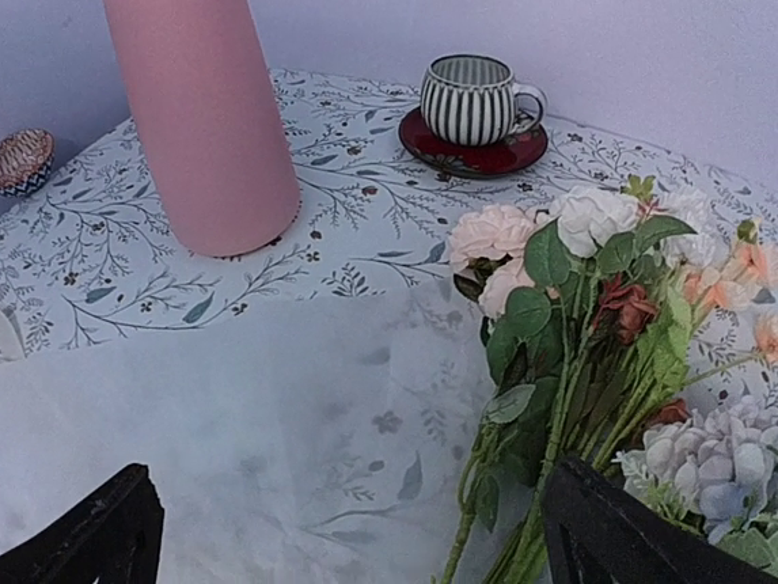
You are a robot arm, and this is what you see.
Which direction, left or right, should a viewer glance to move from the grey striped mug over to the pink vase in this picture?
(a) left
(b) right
(a) left
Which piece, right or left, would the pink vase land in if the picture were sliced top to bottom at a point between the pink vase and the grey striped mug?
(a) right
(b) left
(b) left
